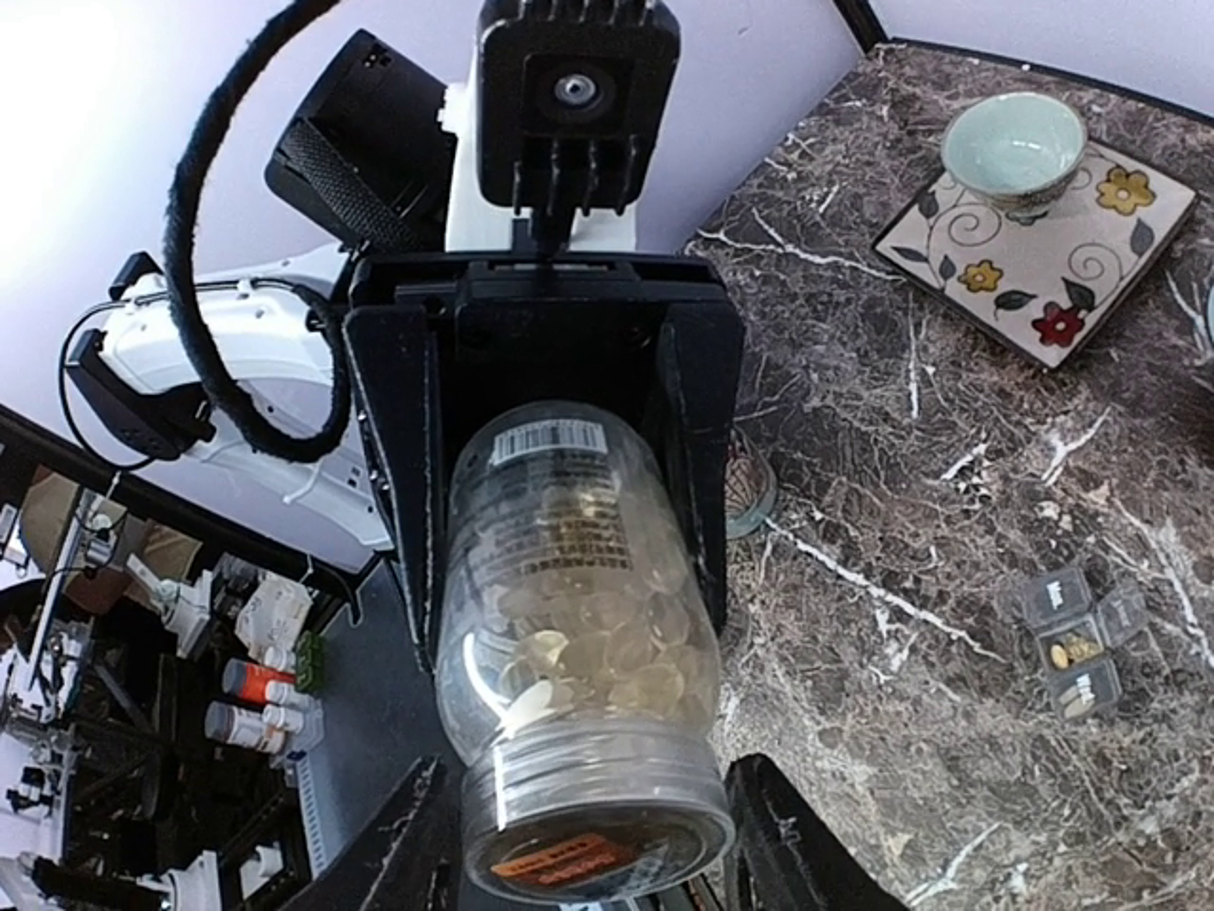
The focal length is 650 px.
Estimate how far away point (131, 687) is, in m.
2.854
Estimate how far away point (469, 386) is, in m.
0.163
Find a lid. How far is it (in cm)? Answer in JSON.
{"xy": [1082, 691], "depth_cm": 26.3}
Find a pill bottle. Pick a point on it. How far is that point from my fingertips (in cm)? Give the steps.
Where the fingertips would meet: at (591, 786), depth ≈ 9.4 cm
Pill bottle: at (579, 659), depth ≈ 9.0 cm
Ahead = object depth − fingertip depth = 9.0 − 9.4 = -0.4 cm
Right of the fingertips ≈ -0.2 cm
Down from the fingertips ≈ -2.3 cm
Straight-line distance = √(ahead² + right² + down²) = √((-0.4)² + (-0.2)² + (-2.3)²) = 2.3 cm
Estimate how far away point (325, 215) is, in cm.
22.3
